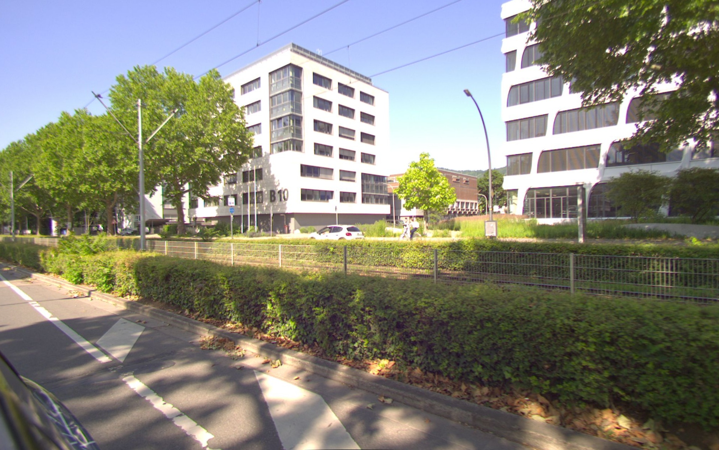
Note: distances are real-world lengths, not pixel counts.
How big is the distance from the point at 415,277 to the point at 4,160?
92.6 metres

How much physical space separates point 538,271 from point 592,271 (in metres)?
1.19

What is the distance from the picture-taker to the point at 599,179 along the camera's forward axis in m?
33.8

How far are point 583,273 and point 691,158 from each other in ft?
101

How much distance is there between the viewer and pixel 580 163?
1382 inches

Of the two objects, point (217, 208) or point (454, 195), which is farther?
point (217, 208)

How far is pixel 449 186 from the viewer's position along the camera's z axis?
33.2 meters

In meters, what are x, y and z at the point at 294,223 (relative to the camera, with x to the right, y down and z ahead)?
(-8.15, 0.00, 51.04)

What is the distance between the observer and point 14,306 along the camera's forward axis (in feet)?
24.9

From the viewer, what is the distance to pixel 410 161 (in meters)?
35.3

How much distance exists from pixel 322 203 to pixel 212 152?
53.7 ft

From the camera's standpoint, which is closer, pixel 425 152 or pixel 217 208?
pixel 425 152

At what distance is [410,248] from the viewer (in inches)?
462

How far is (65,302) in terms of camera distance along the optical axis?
26.5ft

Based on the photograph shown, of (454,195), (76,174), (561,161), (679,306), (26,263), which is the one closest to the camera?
(679,306)

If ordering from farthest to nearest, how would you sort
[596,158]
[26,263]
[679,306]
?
[596,158], [26,263], [679,306]

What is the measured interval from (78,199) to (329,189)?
146 feet

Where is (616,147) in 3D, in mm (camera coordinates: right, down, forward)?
(23310, -6545, 33217)

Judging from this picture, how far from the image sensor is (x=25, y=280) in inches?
478

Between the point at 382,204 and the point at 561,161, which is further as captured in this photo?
the point at 382,204

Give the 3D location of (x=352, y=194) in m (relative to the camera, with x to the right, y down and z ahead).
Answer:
(-0.19, -4.73, 61.22)

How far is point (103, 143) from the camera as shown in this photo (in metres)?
38.2

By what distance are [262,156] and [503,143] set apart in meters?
32.7
